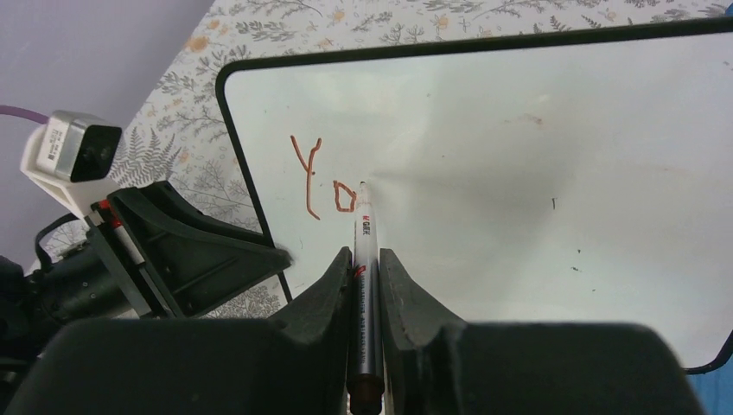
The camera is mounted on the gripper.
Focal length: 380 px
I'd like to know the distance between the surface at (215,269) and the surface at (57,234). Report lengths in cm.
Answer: About 35.2 centimetres.
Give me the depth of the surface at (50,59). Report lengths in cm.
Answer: 45.0 centimetres from the camera.
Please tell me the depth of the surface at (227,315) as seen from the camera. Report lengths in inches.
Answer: 14.4 inches.
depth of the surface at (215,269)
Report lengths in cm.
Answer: It's 26.2 centimetres away.
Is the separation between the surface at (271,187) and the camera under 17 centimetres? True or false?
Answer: false
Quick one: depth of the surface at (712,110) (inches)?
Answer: That's 6.7 inches.
